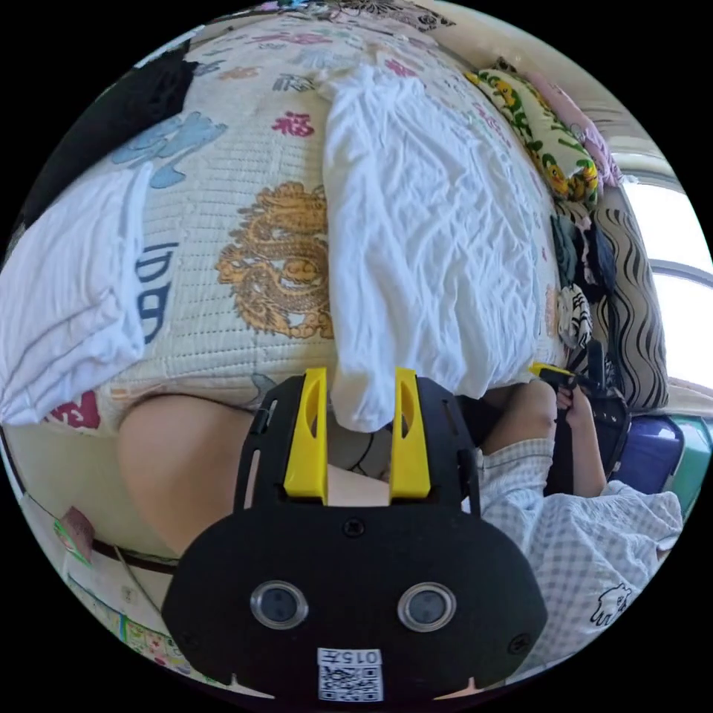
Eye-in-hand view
the spot at pixel (209, 288) camera depth (cm): 12.4
depth at the spot at pixel (223, 258) (cm): 13.0
depth to the spot at pixel (206, 266) (cm): 12.4
estimated depth of the spot at pixel (331, 333) (cm): 17.1
larger camera distance the spot at pixel (480, 425) or the spot at pixel (197, 255): spot at pixel (480, 425)
the spot at pixel (192, 399) camera range (cm): 13.9
est. distance the spot at pixel (209, 288) to the spot at pixel (223, 258) (cm): 2.8
range the spot at pixel (206, 266) to the spot at pixel (197, 255) (cm): 1.4
